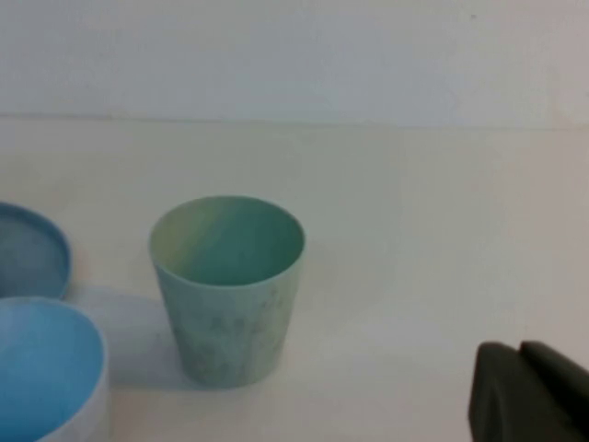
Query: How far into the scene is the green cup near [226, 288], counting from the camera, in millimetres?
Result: approximately 257 millimetres
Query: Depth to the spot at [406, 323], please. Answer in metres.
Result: approximately 0.375 metres
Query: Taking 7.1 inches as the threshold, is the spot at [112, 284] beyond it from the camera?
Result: yes
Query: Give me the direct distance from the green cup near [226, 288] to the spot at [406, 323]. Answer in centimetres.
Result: approximately 16.3 centimetres
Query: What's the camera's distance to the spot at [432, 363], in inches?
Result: approximately 13.8 inches
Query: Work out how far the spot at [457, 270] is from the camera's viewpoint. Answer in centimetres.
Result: approximately 42.5 centimetres
